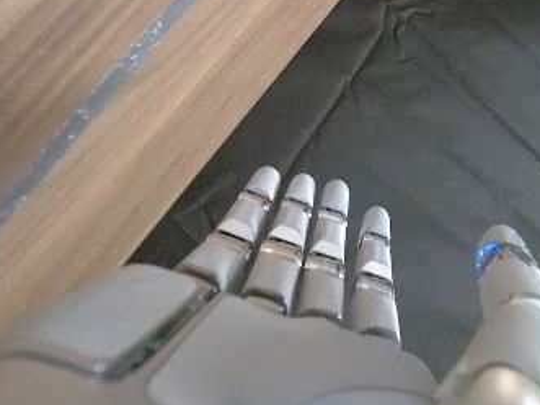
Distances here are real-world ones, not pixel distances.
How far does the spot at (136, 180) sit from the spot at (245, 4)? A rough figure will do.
17 centimeters.

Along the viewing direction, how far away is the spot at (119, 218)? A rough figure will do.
40 centimeters.

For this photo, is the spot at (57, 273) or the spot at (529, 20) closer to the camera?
The spot at (57, 273).

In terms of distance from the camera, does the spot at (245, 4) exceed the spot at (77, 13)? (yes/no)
Yes.

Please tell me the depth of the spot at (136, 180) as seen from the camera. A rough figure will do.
37 centimeters.

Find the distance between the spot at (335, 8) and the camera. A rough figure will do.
52 centimeters.

